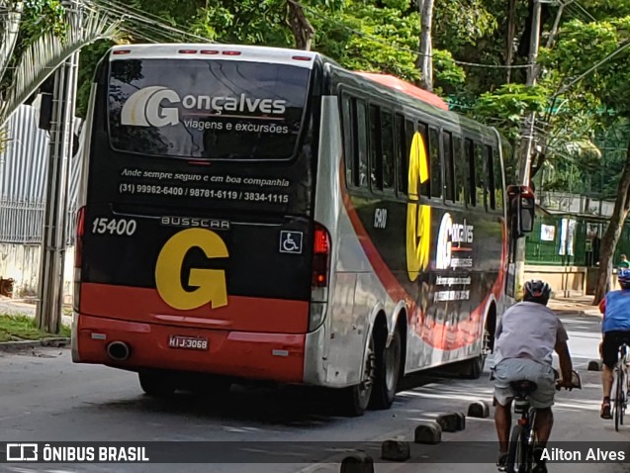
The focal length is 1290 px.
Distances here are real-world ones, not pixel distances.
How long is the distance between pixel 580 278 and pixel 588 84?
63.7 ft

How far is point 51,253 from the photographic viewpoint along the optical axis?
1945 cm

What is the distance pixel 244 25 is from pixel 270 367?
18351 millimetres

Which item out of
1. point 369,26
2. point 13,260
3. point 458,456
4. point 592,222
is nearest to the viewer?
point 458,456

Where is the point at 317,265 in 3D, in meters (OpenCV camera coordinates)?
(0.03, 0.27, 11.84)

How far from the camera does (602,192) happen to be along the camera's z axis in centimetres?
6337

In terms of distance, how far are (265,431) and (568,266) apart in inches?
1610

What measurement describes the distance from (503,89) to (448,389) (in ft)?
55.0

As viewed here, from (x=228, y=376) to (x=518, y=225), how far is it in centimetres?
928

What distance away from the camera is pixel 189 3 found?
28.8 m

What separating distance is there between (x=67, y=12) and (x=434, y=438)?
10000 mm

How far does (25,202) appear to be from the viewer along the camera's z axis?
25362 millimetres

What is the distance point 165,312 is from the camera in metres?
12.0

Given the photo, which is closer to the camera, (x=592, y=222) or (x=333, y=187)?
(x=333, y=187)

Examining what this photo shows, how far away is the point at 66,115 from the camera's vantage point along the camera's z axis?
1925cm

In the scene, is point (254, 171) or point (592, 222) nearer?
point (254, 171)

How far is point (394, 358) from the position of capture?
1434 cm

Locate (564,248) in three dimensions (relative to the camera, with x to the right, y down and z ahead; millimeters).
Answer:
(9938, 493, 51277)

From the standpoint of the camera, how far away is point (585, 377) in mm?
20030

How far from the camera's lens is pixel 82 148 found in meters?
12.8

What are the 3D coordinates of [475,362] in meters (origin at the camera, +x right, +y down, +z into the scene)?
(2.41, 1.90, 19.36)

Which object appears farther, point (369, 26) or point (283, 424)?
point (369, 26)

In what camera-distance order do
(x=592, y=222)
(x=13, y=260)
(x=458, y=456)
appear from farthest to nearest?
(x=592, y=222) → (x=13, y=260) → (x=458, y=456)
